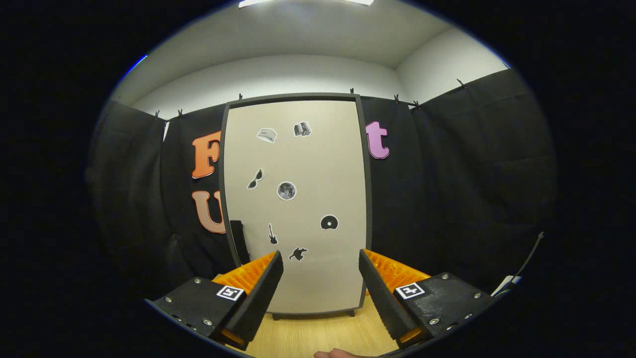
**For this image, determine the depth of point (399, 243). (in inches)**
34.1

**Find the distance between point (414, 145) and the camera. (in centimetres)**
90.4

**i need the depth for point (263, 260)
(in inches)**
4.8

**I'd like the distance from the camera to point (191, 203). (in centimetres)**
72.4

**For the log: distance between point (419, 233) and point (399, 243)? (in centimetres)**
16.4

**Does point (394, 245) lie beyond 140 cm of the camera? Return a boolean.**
false

